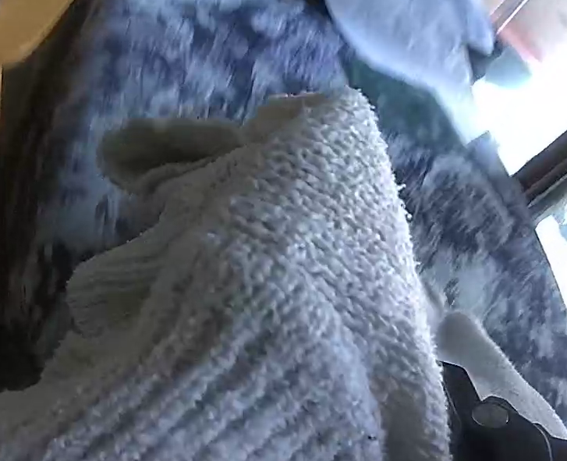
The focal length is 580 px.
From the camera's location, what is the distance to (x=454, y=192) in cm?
65.3

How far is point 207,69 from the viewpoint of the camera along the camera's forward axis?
52.4cm

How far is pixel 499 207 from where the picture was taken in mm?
692

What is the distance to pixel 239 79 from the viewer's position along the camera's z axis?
1.772ft

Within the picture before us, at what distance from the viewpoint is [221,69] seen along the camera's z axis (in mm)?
535

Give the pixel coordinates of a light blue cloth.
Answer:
[410,20]

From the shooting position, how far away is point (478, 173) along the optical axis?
0.711 m

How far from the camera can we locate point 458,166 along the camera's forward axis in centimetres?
69.2

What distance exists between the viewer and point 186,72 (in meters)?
0.508
